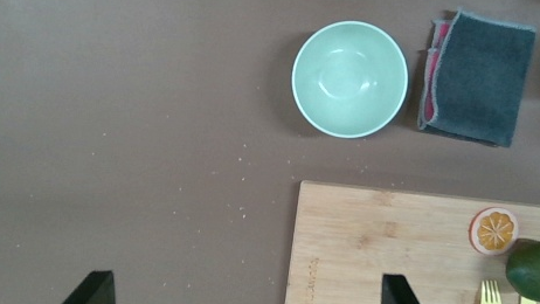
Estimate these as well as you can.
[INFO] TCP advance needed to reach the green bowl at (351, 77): 13.7 in
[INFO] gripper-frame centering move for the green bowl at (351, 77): Right 3.6 in, up 2.6 in
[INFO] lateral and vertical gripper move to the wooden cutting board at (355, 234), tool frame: Right 3.9 in, down 4.5 in
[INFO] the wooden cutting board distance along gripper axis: 13.8 in
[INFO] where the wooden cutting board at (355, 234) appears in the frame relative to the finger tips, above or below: Above
